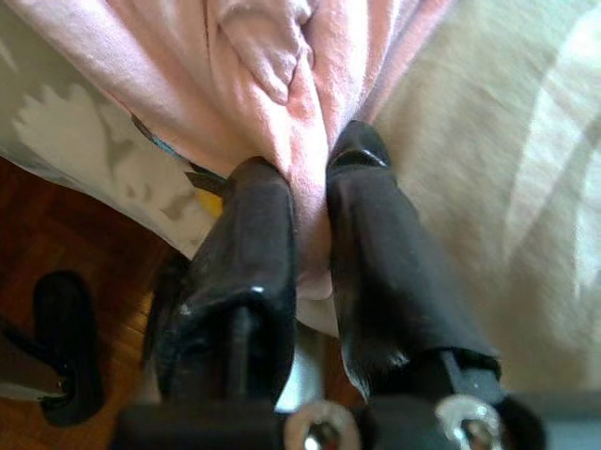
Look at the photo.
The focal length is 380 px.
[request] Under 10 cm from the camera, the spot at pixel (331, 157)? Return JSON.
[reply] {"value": true}
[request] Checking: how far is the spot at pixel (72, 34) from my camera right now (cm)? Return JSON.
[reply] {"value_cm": 8.5}
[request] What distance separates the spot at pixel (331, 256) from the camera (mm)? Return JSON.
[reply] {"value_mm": 80}
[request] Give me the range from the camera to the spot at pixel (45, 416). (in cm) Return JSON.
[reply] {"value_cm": 51.8}
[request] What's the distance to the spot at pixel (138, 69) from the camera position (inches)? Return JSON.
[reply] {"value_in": 3.5}
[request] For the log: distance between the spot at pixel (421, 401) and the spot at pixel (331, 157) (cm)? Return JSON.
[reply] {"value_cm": 5.2}
